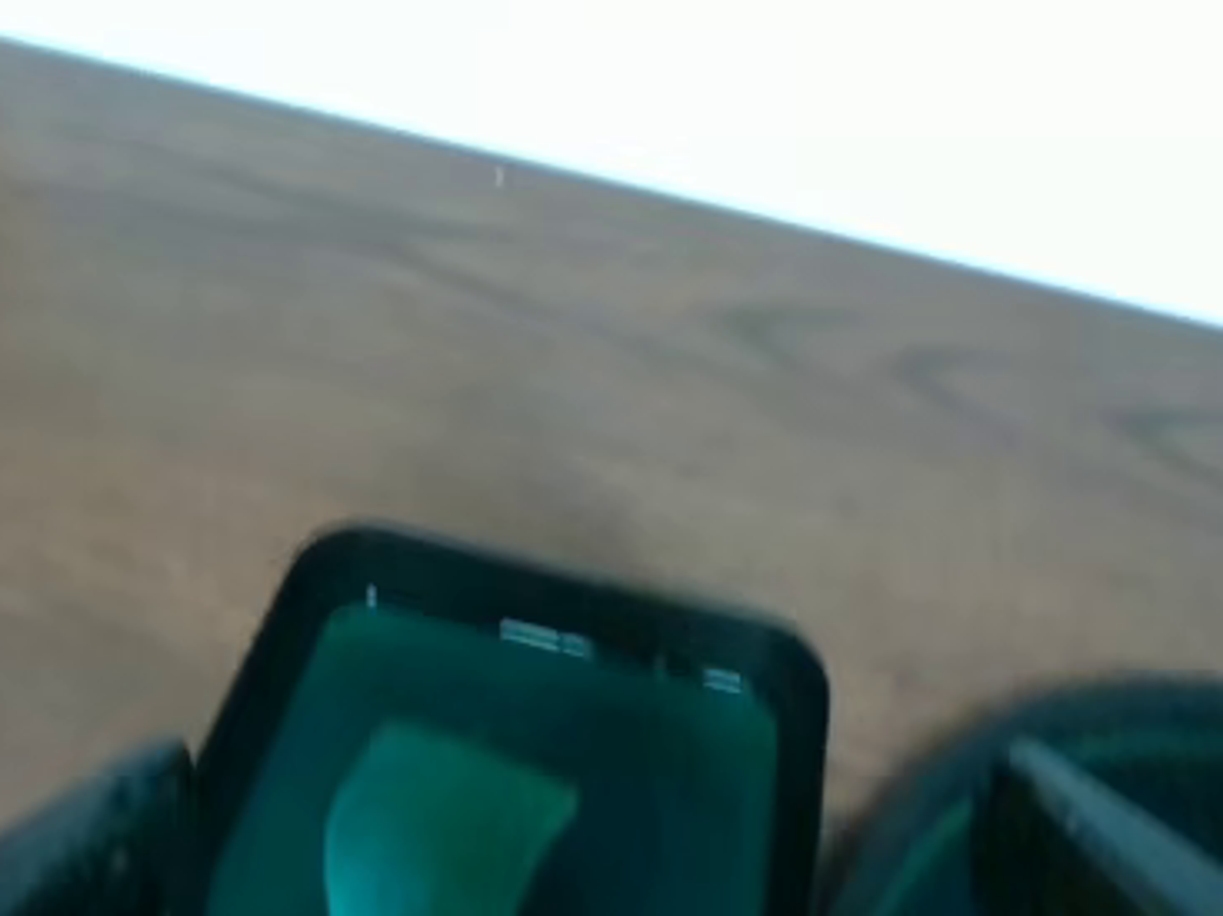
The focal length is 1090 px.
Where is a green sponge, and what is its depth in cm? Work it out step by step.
Location: (444, 821)
Edge pixels: (324, 859), (518, 907)
Apparent size = sqrt((518 - 324)^2 + (907 - 859)^2) = 200 px
Physical size ≈ 5.9 cm
Depth = focal length * physical size / apparent size = 1090 * 5.9 / 200 = 32.2 cm
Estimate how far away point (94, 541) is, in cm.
41.0
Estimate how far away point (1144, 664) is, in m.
0.427
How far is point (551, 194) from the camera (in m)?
0.597
